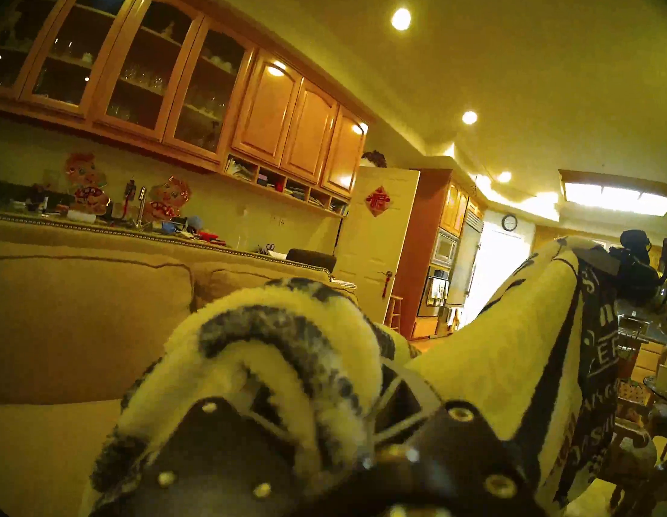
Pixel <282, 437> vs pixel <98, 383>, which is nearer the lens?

pixel <282, 437>

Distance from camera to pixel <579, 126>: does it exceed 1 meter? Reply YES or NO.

YES

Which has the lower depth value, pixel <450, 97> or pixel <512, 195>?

pixel <450, 97>

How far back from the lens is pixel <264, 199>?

2.58 meters

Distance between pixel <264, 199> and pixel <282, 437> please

2.64 meters

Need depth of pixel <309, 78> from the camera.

2.35 meters

